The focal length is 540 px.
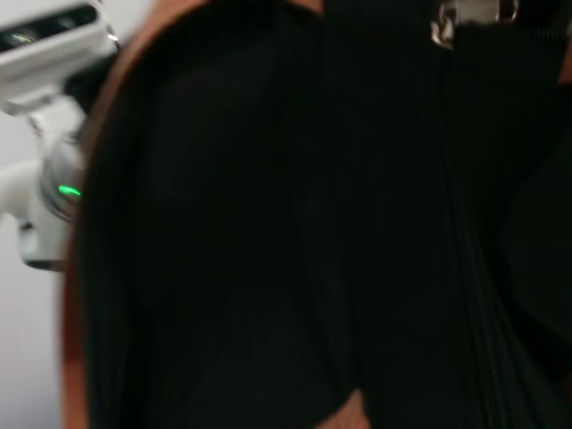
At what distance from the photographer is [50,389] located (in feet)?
2.154

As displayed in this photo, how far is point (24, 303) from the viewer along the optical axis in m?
0.645

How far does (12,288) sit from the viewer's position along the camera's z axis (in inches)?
25.20

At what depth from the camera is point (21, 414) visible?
2.140ft

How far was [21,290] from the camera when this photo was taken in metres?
0.643

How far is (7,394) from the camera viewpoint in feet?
2.121

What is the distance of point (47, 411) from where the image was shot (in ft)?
2.164
